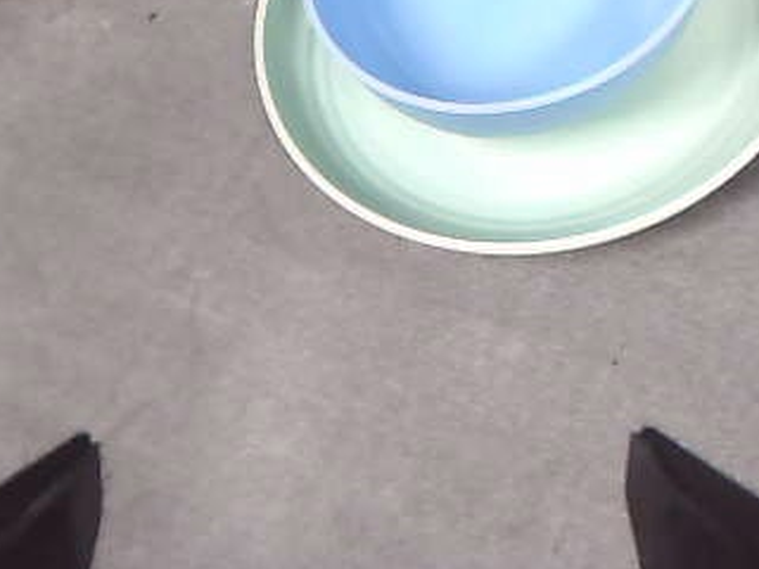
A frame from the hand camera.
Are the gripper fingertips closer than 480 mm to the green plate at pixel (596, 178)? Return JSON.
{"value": true}
